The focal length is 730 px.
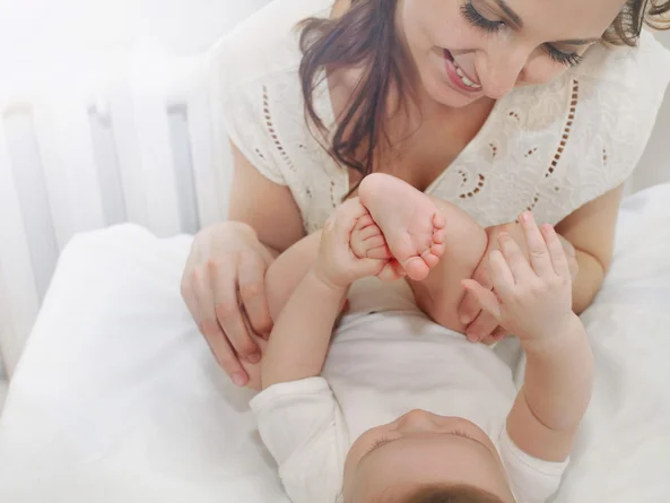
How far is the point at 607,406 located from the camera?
2.56 ft

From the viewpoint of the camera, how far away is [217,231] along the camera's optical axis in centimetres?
92

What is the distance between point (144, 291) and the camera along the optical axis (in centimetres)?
99

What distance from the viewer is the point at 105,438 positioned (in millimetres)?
763

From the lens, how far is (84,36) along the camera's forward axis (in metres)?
1.07

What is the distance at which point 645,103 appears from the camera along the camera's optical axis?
0.91m

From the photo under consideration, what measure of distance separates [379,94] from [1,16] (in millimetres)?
540

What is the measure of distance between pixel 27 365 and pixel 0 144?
15.5 inches

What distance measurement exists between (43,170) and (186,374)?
481mm

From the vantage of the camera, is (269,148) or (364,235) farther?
(269,148)

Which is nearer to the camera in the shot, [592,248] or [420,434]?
[420,434]

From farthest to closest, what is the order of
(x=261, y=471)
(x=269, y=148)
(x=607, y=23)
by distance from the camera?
(x=269, y=148) > (x=261, y=471) > (x=607, y=23)

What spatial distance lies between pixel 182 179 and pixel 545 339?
0.80 metres

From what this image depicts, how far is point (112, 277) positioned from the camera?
100 centimetres

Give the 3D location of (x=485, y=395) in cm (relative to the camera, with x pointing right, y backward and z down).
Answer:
(16, -80, 16)

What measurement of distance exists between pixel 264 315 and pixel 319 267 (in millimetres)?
100

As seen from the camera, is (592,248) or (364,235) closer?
(364,235)

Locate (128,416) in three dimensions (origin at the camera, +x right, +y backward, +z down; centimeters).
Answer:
(-22, -79, 18)

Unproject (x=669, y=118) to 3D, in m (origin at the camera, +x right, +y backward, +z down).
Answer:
(0.58, -1.28, -0.23)

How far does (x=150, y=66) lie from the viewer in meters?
1.12

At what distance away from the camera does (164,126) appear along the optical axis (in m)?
1.15

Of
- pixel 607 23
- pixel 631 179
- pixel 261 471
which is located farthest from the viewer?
pixel 631 179

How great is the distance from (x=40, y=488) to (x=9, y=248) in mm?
573
